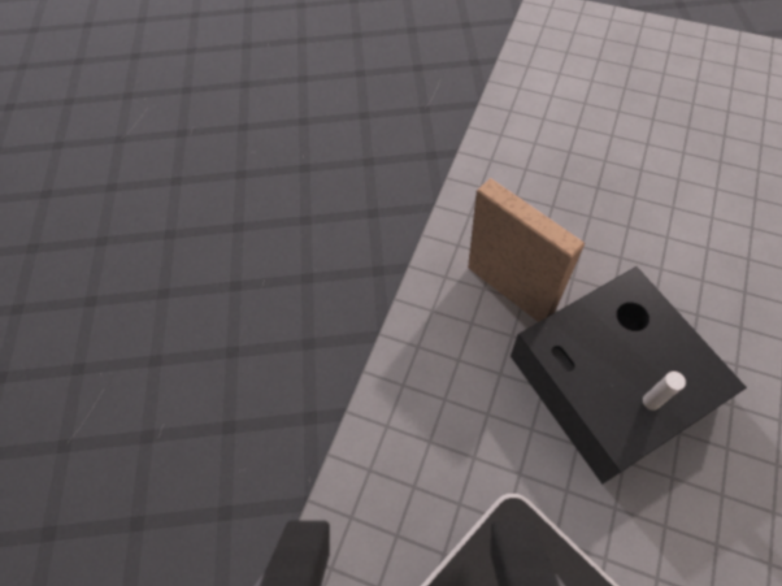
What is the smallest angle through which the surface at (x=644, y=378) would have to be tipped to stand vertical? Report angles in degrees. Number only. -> 90
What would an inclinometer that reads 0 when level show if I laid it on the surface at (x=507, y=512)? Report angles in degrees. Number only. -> 0
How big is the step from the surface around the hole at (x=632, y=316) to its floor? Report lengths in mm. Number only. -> 16
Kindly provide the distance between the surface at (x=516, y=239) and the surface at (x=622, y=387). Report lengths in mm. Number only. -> 84
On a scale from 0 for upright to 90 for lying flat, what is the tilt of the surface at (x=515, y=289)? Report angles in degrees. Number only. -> 0
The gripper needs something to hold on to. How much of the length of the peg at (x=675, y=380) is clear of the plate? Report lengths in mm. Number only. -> 29
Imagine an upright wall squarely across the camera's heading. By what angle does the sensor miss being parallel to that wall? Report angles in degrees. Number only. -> 61
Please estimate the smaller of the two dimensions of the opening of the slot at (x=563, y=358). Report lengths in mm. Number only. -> 6
